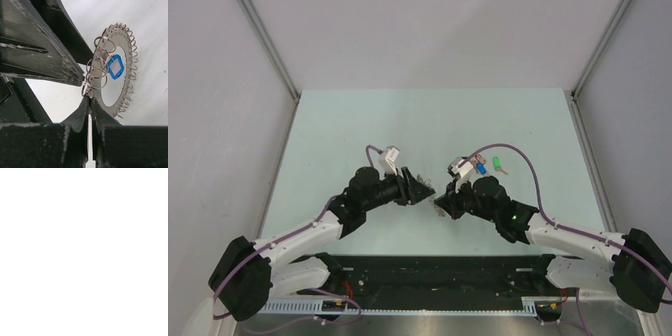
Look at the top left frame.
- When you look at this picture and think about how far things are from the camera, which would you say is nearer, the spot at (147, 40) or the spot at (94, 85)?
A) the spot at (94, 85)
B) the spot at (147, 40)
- A
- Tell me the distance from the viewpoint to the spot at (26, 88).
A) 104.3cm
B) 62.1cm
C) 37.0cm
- C
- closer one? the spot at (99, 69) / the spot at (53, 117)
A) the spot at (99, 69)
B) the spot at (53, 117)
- A
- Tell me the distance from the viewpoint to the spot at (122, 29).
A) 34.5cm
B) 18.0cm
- B
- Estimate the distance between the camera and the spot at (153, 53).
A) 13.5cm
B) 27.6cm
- B
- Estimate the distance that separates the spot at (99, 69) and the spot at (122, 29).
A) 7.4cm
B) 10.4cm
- A
